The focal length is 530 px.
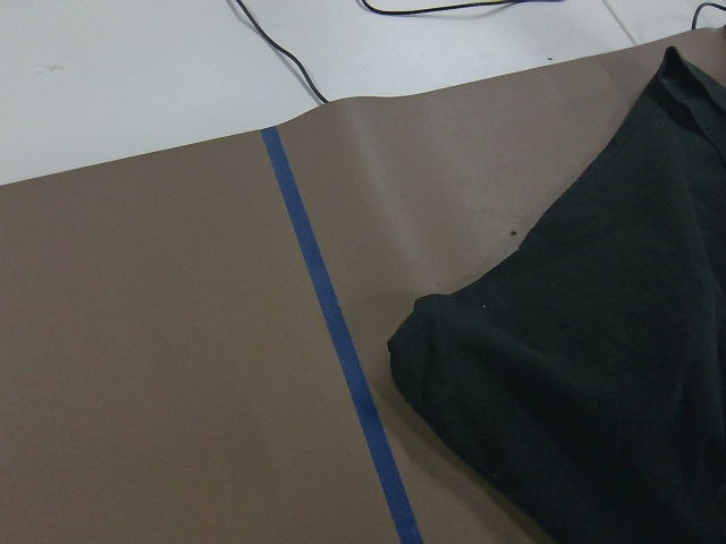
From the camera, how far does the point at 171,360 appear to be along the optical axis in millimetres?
274

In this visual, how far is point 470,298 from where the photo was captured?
295mm

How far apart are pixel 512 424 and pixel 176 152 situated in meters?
0.249

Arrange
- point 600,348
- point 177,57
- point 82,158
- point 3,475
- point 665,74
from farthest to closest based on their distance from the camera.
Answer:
point 177,57
point 82,158
point 665,74
point 600,348
point 3,475

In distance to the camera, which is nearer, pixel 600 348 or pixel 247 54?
pixel 600 348

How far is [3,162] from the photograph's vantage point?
42.3 centimetres

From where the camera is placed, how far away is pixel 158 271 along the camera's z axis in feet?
0.958

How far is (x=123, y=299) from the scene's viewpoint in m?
0.284

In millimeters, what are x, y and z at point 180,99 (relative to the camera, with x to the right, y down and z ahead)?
(-161, -155, 464)

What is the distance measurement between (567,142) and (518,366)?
0.535 feet

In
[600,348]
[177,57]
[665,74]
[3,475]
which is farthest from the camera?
[177,57]

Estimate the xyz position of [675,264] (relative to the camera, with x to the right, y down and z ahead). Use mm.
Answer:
(186, -6, 315)

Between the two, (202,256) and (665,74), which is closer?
(202,256)

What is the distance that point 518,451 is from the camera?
0.872 feet

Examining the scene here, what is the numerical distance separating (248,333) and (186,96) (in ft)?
0.920

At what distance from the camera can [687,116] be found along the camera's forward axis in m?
0.352

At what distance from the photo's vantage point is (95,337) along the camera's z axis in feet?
0.903

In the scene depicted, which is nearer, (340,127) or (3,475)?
(3,475)

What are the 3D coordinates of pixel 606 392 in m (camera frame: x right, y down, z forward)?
(0.129, 0.063, 0.281)

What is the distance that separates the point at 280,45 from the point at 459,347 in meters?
0.368

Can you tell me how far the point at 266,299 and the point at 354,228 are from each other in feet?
0.221

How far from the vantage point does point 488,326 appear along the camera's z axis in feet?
0.929

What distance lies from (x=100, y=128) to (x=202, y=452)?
31.6 cm
